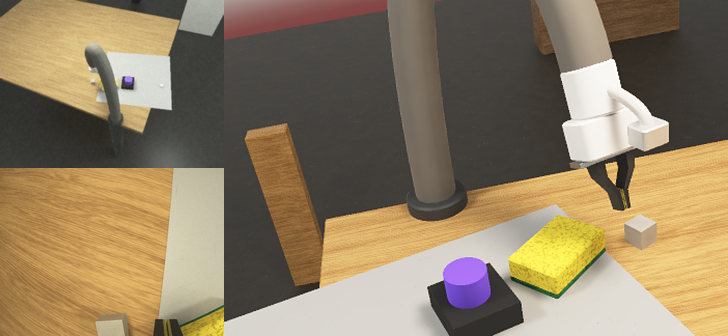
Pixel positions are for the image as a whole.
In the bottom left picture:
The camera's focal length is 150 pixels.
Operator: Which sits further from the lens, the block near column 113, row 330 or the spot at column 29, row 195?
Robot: spot at column 29, row 195
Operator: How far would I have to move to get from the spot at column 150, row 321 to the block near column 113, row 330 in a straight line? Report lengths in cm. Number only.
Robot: 4.7
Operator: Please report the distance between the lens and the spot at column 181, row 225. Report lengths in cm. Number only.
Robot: 16.6
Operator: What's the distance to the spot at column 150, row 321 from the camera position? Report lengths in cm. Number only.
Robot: 15.9
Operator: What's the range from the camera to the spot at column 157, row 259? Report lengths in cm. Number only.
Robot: 16.7
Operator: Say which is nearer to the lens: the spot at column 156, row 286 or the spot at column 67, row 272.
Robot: spot at column 156, row 286
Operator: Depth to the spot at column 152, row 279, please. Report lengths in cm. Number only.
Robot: 16.5
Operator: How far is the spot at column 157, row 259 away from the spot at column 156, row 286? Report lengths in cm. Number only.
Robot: 3.0
